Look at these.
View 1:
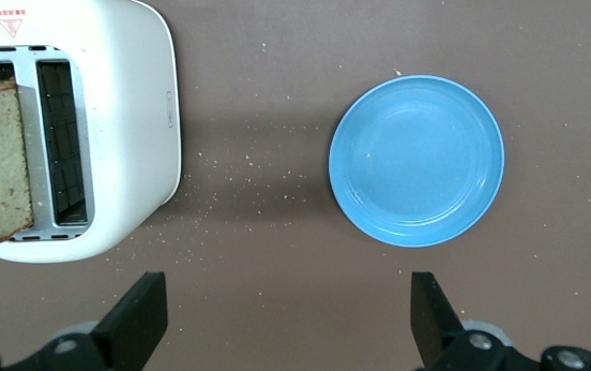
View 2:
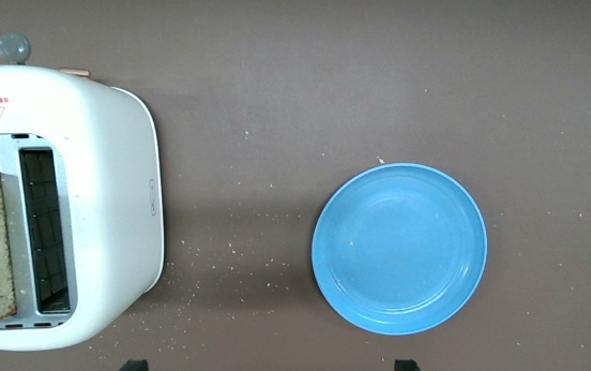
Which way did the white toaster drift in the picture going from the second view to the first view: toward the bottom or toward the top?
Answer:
Toward the top.
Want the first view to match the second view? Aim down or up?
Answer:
Up.
